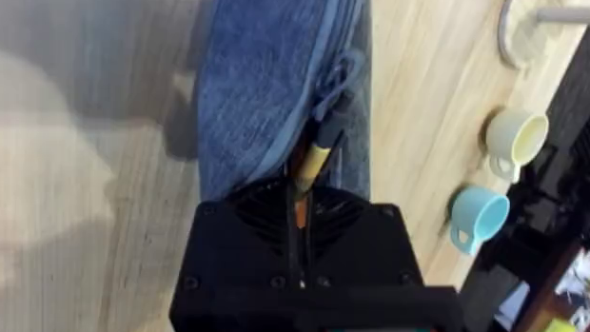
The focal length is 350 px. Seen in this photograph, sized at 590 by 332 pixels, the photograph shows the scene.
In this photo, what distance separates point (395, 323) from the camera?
9.8 centimetres

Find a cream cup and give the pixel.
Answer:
(517, 142)

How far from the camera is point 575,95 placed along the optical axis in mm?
2181

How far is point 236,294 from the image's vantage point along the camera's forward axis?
0.112 m

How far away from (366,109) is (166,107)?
120 mm

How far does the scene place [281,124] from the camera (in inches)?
6.81

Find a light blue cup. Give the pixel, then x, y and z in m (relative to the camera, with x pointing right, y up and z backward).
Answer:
[479, 218], at (0.192, -0.055, -0.362)

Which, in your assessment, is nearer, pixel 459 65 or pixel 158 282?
pixel 158 282

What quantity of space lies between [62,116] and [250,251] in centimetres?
13.5

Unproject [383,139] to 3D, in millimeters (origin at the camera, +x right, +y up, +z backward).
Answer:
(78, 24, -308)

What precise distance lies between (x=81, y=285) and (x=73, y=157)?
0.091 m

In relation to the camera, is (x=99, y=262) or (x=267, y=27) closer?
(x=267, y=27)

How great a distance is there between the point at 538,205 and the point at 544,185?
0.852 ft

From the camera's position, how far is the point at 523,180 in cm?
210.8

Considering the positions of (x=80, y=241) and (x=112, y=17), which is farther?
(x=80, y=241)

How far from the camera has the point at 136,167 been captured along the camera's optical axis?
0.218m

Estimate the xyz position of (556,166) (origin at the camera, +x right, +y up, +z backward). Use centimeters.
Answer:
(183.4, -0.6, -242.9)

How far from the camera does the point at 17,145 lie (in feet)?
0.604

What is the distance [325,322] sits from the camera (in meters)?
0.099

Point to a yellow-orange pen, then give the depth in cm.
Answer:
(312, 164), 17.7 cm

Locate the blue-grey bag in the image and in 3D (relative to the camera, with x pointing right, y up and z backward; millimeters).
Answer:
[264,80], at (-16, 43, -174)
